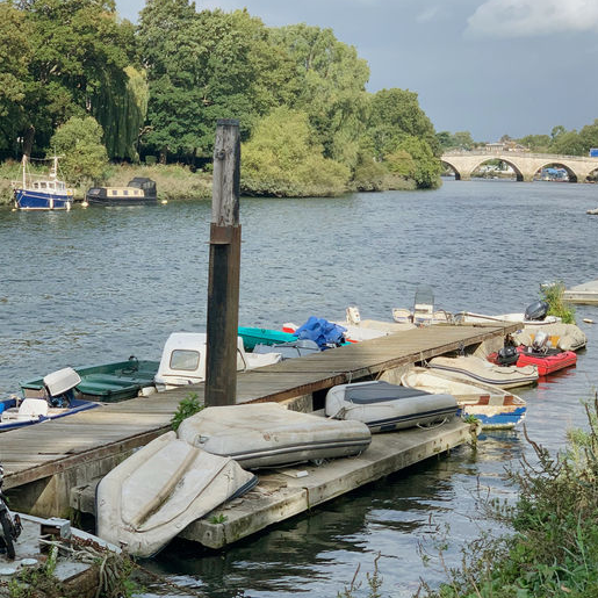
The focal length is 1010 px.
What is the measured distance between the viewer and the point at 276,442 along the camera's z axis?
12.1m

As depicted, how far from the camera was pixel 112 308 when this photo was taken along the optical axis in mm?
32002

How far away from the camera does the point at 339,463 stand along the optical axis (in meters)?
13.1

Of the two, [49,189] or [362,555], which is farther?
[49,189]

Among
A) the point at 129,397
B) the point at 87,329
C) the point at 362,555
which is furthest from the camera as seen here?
the point at 87,329

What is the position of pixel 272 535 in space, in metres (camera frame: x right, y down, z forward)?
(-0.30, 2.69, 11.54)

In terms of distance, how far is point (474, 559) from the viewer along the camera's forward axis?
28.9ft

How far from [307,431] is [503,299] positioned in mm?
24932

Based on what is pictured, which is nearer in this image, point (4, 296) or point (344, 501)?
point (344, 501)

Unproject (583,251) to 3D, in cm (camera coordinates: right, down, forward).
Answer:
(1546, -259, 5522)

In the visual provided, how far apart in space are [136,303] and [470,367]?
16.6 meters

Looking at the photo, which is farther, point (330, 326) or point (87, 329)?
point (87, 329)

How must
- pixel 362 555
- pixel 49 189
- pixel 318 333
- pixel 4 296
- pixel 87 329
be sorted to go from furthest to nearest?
pixel 49 189 > pixel 4 296 > pixel 87 329 > pixel 318 333 > pixel 362 555

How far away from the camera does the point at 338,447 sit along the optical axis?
13.0 metres

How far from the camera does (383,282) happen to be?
4069 centimetres

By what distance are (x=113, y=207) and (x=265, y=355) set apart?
57.6 m

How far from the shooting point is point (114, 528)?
34.0ft

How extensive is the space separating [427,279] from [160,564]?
32.4 meters

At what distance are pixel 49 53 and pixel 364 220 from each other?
87.4 feet

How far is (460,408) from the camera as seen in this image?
16.5 m

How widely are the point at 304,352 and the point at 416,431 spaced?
17.4 feet

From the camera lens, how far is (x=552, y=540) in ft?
23.6

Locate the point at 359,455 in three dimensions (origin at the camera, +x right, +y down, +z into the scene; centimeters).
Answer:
(80, 208, 1348)
